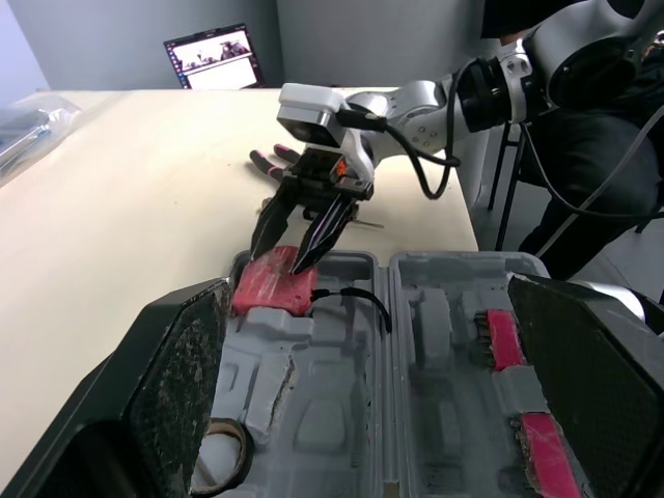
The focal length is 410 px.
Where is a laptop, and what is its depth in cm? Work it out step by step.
Pixel: (215, 59)
Edge pixels: (176, 73), (254, 53)
Size in the image = sqrt((254 - 176)^2 + (73 - 53)^2) = 81 px
True size ≈ 20.8 cm
Distance = focal length * true size / size in the image = 410 * 20.8 / 81 = 105.3 cm
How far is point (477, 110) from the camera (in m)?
0.33
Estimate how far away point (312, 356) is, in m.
0.26
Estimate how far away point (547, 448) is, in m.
0.20
